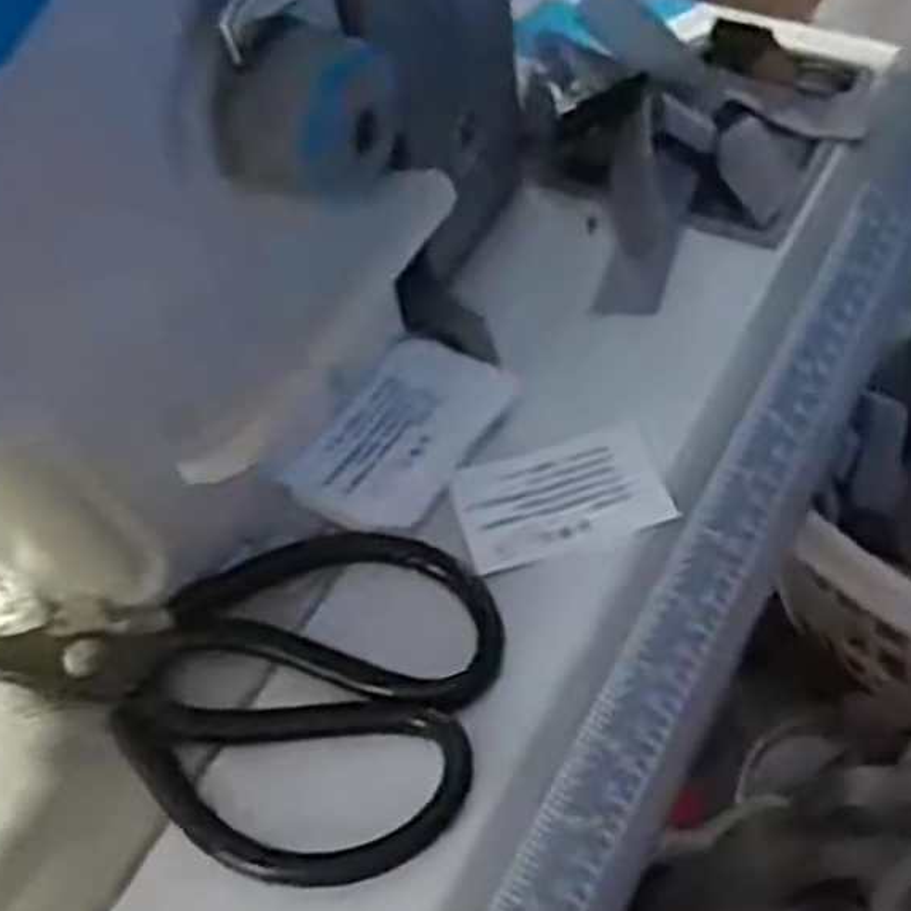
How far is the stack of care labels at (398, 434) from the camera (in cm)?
39.8
